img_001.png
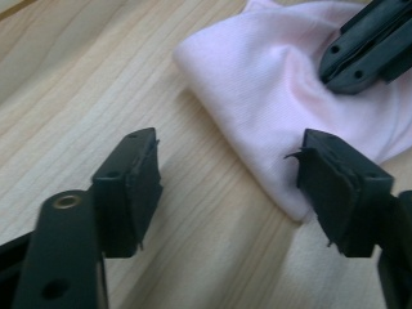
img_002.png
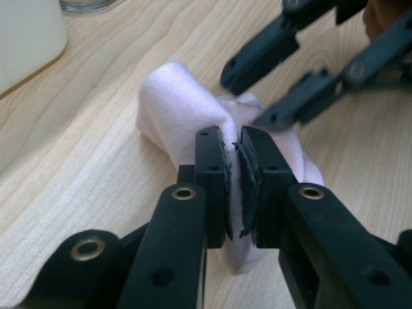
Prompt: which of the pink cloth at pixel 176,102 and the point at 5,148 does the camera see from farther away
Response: point at 5,148

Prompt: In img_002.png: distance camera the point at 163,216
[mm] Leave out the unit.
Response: 60

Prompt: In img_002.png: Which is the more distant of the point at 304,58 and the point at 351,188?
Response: point at 304,58

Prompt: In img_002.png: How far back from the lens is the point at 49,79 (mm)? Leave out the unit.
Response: 171

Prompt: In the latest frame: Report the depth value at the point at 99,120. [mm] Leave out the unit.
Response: 160

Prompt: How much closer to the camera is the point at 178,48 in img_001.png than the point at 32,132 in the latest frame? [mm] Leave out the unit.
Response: 50

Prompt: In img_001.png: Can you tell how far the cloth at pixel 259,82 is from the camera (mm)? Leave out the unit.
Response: 101

